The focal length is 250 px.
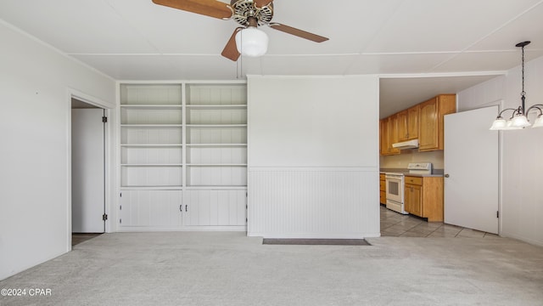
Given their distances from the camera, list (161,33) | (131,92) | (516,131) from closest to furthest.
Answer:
(161,33) → (516,131) → (131,92)

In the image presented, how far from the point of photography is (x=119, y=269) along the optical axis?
98.4 inches

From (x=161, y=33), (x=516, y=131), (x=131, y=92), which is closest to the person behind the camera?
(x=161, y=33)

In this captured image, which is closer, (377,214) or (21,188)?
(21,188)

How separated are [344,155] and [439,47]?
5.55ft

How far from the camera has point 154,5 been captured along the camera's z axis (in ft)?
6.66

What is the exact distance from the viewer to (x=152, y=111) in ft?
13.7

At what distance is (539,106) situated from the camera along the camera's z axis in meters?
3.10

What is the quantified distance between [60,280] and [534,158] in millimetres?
5394

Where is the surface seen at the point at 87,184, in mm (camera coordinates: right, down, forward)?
(-2781, 469, 3818)

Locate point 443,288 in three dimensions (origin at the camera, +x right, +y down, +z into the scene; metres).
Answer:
(1.44, 1.13, 2.11)

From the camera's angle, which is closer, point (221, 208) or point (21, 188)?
point (21, 188)

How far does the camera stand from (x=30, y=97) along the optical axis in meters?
2.53

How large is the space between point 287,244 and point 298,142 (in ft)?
4.66

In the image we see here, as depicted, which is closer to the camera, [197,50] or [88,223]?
[197,50]

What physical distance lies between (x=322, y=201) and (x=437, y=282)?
1.68 m

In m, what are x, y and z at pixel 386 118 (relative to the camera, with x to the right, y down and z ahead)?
(3.06, -0.91, 6.71)

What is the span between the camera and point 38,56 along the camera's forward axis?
8.63 ft

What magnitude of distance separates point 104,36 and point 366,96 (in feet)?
10.8

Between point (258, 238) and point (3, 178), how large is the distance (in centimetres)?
274

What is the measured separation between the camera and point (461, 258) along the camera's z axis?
2752 mm

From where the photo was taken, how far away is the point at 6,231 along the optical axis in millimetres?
2293

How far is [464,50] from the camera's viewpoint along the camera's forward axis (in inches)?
113
